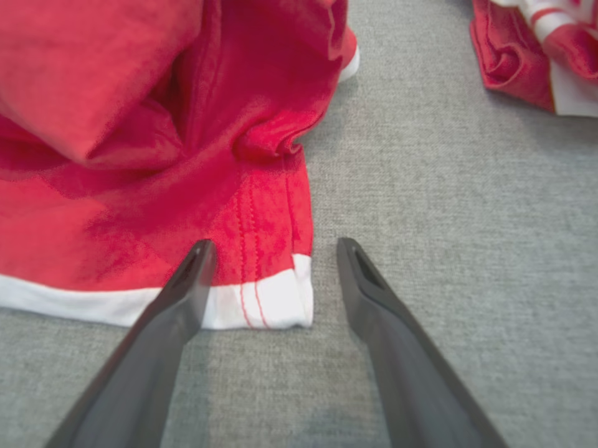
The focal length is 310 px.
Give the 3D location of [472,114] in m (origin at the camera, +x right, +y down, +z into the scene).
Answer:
(0.073, -0.046, 0.137)

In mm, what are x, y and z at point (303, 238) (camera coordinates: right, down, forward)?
(1, 5, 105)

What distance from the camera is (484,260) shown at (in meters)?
0.105

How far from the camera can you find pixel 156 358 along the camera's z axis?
64 mm

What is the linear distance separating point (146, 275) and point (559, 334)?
0.125 metres

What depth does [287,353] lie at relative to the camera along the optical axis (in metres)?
0.090

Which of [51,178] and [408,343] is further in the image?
[51,178]

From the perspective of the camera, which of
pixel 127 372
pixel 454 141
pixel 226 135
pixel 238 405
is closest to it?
pixel 127 372

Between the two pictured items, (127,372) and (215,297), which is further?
(215,297)

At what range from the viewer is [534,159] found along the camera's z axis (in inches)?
4.92

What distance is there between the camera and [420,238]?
10.8 cm

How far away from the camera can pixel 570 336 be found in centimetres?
9.4

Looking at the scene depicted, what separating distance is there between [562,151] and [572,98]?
0.020 m

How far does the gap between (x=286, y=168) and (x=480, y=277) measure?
2.87 inches

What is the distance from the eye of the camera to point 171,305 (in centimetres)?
7.4

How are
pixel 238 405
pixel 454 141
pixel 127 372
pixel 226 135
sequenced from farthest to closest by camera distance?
pixel 454 141
pixel 226 135
pixel 238 405
pixel 127 372

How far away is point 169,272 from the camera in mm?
98

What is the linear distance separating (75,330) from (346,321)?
8.7 cm

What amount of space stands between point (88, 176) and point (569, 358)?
167mm

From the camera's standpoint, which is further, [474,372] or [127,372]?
[474,372]

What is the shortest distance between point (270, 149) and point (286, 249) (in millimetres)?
37

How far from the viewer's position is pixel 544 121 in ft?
0.443

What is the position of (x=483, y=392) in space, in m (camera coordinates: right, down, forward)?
(0.049, 0.045, 0.087)
